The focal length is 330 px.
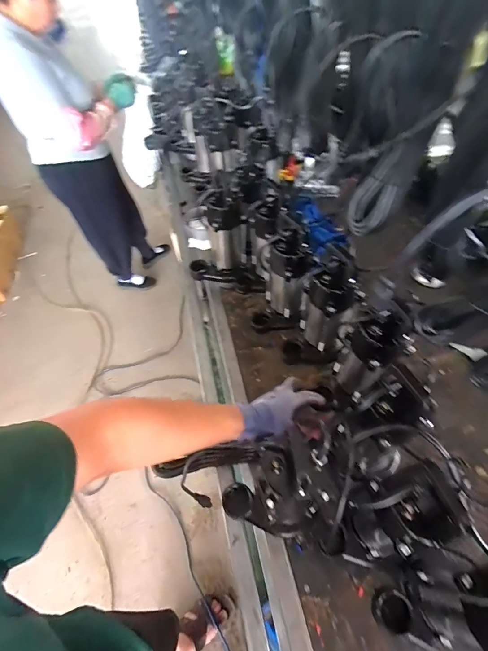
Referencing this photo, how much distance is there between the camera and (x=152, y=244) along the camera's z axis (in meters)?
2.129

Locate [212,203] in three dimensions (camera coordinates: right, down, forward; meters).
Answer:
(-0.075, -0.291, 0.780)

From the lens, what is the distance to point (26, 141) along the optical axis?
121.0 centimetres

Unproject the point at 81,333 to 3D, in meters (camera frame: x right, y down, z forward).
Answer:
(-0.920, 0.044, 1.851)

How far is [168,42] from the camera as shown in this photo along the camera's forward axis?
1.817 meters

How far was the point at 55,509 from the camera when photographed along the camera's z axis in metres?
0.289

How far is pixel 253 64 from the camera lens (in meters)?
0.814

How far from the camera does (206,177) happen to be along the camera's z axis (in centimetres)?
117.7

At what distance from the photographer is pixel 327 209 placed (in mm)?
1218

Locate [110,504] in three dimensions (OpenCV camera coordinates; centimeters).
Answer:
(-54.0, 72.6, 132.5)

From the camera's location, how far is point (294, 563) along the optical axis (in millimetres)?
567

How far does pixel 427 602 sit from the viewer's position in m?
0.484

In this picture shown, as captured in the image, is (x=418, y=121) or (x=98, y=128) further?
(x=98, y=128)

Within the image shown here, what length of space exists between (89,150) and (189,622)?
1.705 metres

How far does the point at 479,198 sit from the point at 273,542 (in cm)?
119.1

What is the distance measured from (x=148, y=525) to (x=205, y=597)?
325mm

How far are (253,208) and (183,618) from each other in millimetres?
1326

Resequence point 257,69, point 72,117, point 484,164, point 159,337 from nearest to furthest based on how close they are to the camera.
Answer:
1. point 484,164
2. point 257,69
3. point 72,117
4. point 159,337

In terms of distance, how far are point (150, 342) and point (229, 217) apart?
1168 millimetres

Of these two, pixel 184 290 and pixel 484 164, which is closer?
pixel 484 164

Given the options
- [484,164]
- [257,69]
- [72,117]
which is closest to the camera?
[484,164]

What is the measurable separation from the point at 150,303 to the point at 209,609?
148.9 cm

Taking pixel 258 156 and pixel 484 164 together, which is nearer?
pixel 484 164
